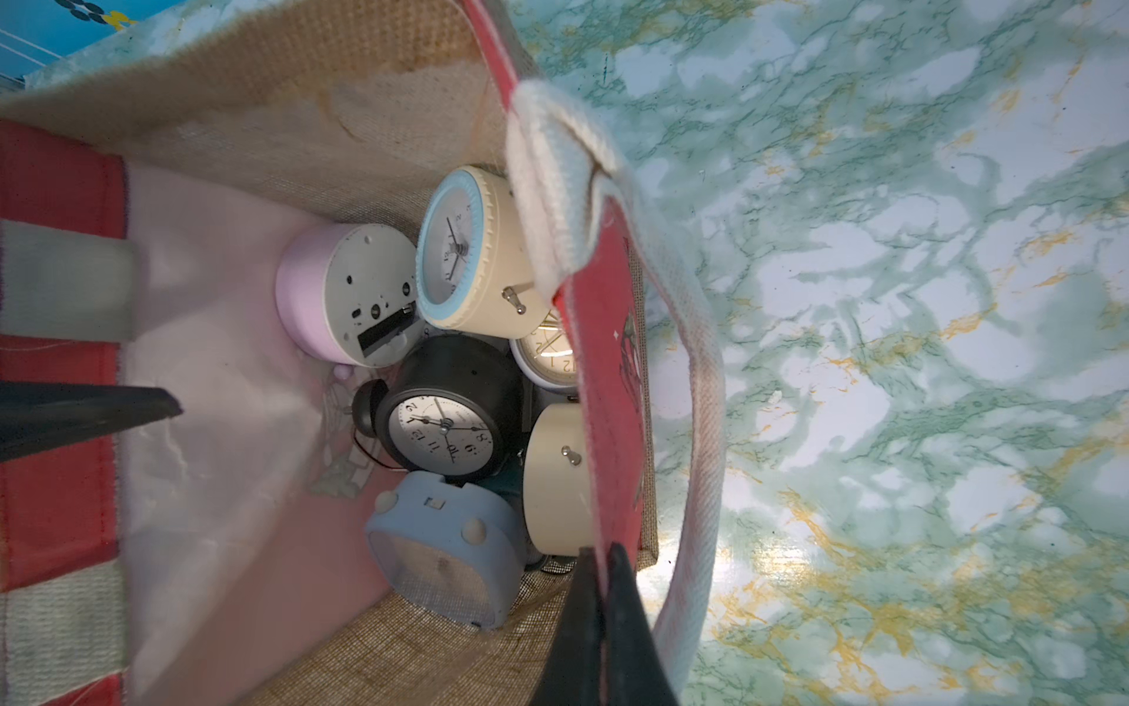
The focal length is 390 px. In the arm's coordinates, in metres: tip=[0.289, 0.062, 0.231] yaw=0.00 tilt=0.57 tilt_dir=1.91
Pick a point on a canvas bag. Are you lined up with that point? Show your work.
Canvas bag: pixel (300, 109)
Spot straight below the gripper: (639, 436)
Error right in the picture ≈ -0.098 m
Error up in the picture ≈ 0.127 m
Picture right, in the arm's axes = (cos(yaw), sin(yaw)) = (cos(0.00), sin(0.00)) = (1.000, 0.000)
Picture up, in the arm's axes = (-sin(yaw), cos(yaw)) = (0.000, 1.000)
Move = error right · picture right + error up · picture up = -0.098 · (1.000, 0.000) + 0.127 · (0.000, 1.000) = (-0.098, 0.127) m
New position = tip + move = (0.289, 0.062) + (-0.098, 0.127) = (0.191, 0.189) m
Distance to move = √((-0.098)² + 0.127²) = 0.160 m
Lined up (within 0.02 m)? 0.160 ≥ 0.02, so no
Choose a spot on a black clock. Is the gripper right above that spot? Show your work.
Black clock: pixel (444, 420)
Spot straight below the gripper: (639, 436)
Error right in the picture ≈ -0.110 m
Error up in the picture ≈ 0.019 m
Picture right, in the arm's axes = (cos(yaw), sin(yaw)) = (cos(0.00), sin(0.00)) = (1.000, 0.000)
Picture up, in the arm's axes = (-sin(yaw), cos(yaw)) = (0.000, 1.000)
Move = error right · picture right + error up · picture up = -0.110 · (1.000, 0.000) + 0.019 · (0.000, 1.000) = (-0.110, 0.019) m
New position = tip + move = (0.289, 0.062) + (-0.110, 0.019) = (0.179, 0.081) m
Distance to move = √((-0.110)² + 0.019²) = 0.112 m
Lined up (within 0.02 m)? 0.112 ≥ 0.02, so no
